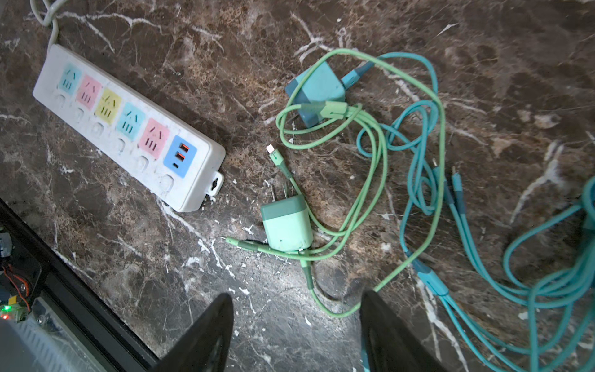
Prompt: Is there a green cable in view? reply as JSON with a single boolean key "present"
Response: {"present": true}

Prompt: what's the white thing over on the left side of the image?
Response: It's a white power strip with colored outlet panels.

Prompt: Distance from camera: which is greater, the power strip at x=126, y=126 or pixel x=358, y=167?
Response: The power strip at x=126, y=126.

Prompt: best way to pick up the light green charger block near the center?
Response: Grip it by the sides of its plastic body, keep off the metal prongs, and lift slowly because cables are lying around it.

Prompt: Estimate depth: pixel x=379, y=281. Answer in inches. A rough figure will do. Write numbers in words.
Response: Eight inches.

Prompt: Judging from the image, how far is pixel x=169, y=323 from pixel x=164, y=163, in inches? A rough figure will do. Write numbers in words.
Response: Seven inches.

